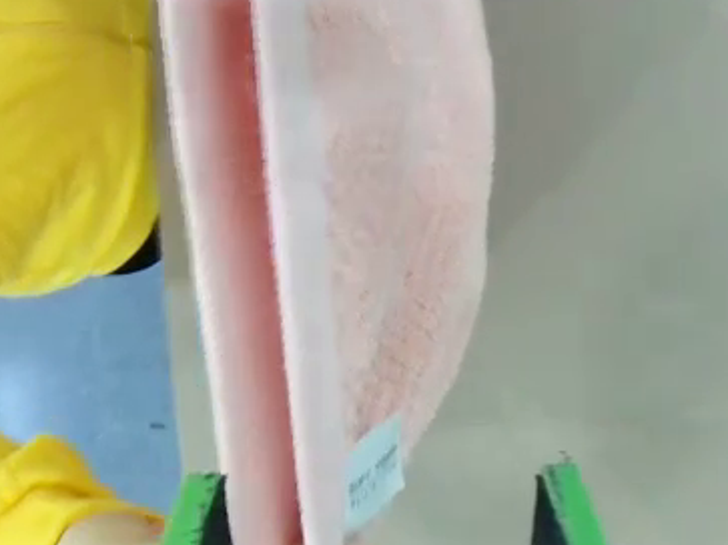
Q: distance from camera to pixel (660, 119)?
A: 48.5 centimeters
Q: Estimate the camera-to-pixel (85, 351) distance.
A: 181.6 centimeters
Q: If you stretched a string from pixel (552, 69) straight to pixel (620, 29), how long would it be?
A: 5.9 centimeters
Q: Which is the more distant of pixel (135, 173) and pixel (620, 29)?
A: pixel (135, 173)
